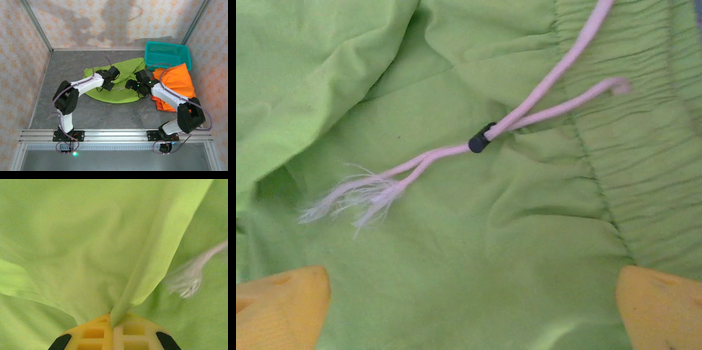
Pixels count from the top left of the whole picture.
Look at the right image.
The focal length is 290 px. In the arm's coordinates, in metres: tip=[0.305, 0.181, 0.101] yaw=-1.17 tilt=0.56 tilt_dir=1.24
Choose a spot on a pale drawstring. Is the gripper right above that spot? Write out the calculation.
Pale drawstring: at (480, 142)
Spot straight below the gripper: (532, 220)
Gap right in the picture ≈ -0.026 m
Gap up in the picture ≈ 0.046 m
Picture right, in the arm's axes = (cos(yaw), sin(yaw)) = (cos(-1.17), sin(-1.17)) = (0.390, -0.921)
Picture up, in the arm's axes = (-sin(yaw), cos(yaw)) = (0.921, 0.390)
Move = gap right * picture right + gap up * picture up = -0.026 * (0.390, -0.921) + 0.046 * (0.921, 0.390) = (0.032, 0.042) m
New position = tip + move = (0.305, 0.181) + (0.032, 0.042) = (0.337, 0.223) m
Length of the move = sqrt(0.032^2 + 0.042^2) = 0.053 m
Lined up (within 0.02 m)? 0.053 >= 0.02, so no
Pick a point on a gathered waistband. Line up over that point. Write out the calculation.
Gathered waistband: at (629, 146)
Spot straight below the gripper: (532, 220)
Gap right in the picture ≈ 0.049 m
Gap up in the picture ≈ 0.043 m
Picture right, in the arm's axes = (cos(yaw), sin(yaw)) = (cos(-1.17), sin(-1.17)) = (0.390, -0.921)
Picture up, in the arm's axes = (-sin(yaw), cos(yaw)) = (0.921, 0.390)
Move = gap right * picture right + gap up * picture up = 0.049 * (0.390, -0.921) + 0.043 * (0.921, 0.390) = (0.059, -0.028) m
New position = tip + move = (0.305, 0.181) + (0.059, -0.028) = (0.364, 0.153) m
Length of the move = sqrt(0.059^2 + (-0.028)^2) = 0.065 m
Lined up already (within 0.02 m)? 0.065 >= 0.02, so no
